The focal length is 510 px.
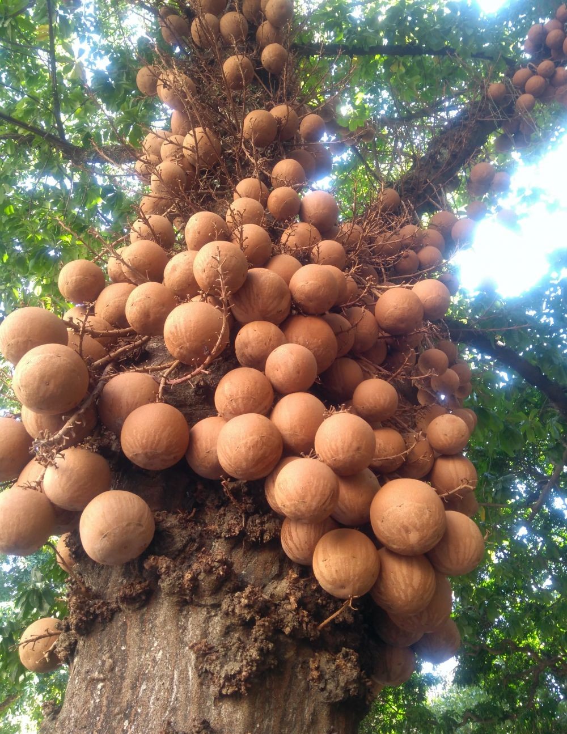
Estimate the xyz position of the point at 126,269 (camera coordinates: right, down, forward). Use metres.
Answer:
(-0.60, -0.37, 1.95)

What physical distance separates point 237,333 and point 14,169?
302 cm

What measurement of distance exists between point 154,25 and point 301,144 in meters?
1.97

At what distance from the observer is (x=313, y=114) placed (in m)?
2.95

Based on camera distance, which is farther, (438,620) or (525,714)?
(525,714)

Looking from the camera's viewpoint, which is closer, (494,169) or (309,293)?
(309,293)

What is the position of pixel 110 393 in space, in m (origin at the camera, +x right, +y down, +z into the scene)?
(-0.53, 0.08, 1.57)

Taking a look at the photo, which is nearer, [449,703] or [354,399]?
[354,399]

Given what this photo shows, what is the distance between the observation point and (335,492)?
4.50 feet

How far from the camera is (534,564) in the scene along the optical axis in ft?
12.9

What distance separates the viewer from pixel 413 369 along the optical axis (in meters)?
2.20

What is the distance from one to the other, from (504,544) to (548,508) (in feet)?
1.86

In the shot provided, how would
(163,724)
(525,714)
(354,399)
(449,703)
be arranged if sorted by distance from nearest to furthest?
(163,724), (354,399), (525,714), (449,703)

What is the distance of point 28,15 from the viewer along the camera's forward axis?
382cm

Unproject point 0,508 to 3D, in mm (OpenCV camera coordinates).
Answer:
(-796, 399, 1431)

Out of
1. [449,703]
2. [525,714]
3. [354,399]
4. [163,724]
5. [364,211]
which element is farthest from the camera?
[449,703]

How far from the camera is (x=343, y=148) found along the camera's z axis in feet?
12.0

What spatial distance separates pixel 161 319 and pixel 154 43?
1944 millimetres

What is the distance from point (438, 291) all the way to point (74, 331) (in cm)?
146

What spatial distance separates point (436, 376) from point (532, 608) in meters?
3.20

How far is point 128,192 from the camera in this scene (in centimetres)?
336

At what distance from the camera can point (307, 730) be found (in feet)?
4.36

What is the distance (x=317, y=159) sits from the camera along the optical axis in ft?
9.96
